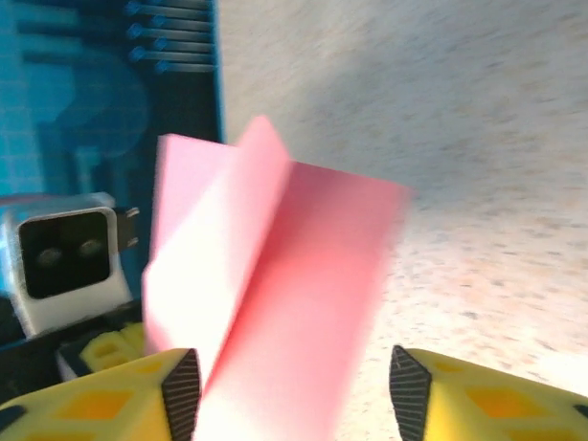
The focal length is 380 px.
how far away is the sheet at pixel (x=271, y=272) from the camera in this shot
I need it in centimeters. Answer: 11 centimeters
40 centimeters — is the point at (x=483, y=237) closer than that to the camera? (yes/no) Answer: yes
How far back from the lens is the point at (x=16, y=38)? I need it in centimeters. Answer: 57 centimeters
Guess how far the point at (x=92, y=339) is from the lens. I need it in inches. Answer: 7 inches
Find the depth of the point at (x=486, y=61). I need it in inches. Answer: 7 inches
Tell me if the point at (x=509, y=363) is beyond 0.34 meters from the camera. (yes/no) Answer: no
